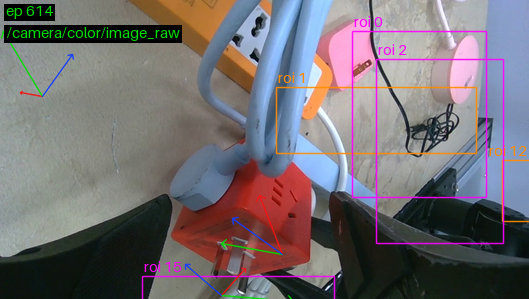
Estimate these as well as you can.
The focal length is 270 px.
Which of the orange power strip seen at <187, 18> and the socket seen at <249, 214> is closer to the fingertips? socket
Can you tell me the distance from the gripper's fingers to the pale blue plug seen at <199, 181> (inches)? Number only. 1.3
